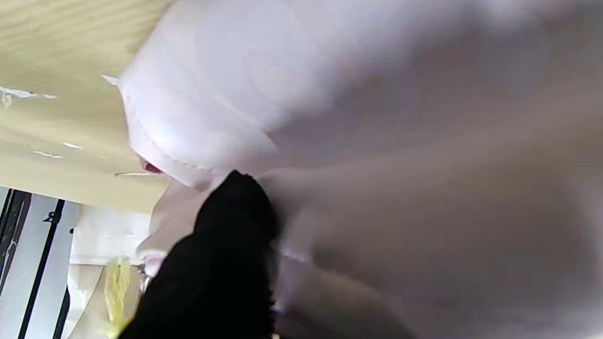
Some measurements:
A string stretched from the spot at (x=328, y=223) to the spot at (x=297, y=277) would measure 1.8 cm.
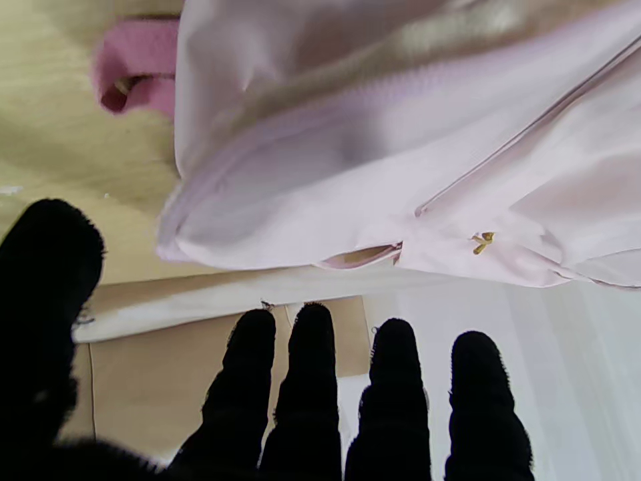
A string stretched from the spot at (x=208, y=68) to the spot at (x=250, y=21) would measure 2.5 cm.
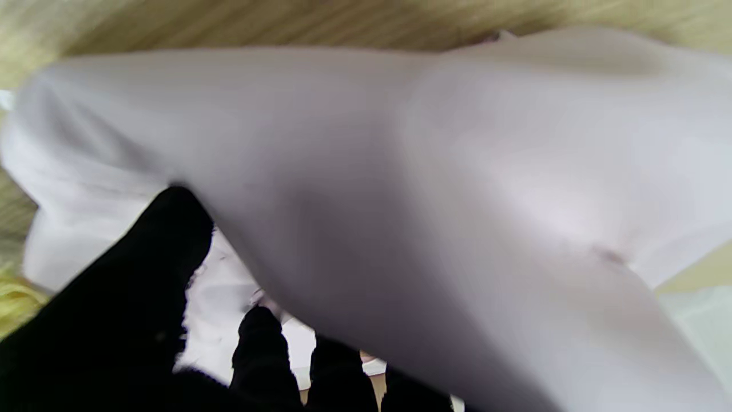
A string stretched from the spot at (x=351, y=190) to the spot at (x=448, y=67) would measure 4.0 cm.
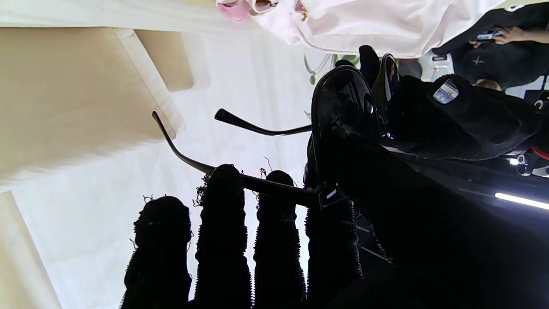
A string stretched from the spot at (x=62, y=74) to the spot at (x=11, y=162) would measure 14.7 cm.
